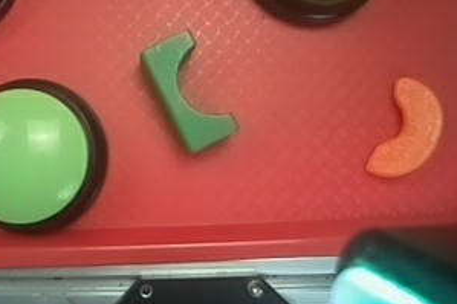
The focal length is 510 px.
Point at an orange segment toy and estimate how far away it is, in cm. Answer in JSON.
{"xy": [408, 130], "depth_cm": 29.0}
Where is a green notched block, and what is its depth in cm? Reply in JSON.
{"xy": [173, 103], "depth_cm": 28.0}
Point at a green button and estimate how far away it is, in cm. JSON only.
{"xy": [25, 156], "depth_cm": 25.0}
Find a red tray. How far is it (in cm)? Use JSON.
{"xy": [147, 216], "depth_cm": 29.0}
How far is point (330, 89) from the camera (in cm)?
29.6
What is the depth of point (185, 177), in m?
0.291
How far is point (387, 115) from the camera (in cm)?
29.5
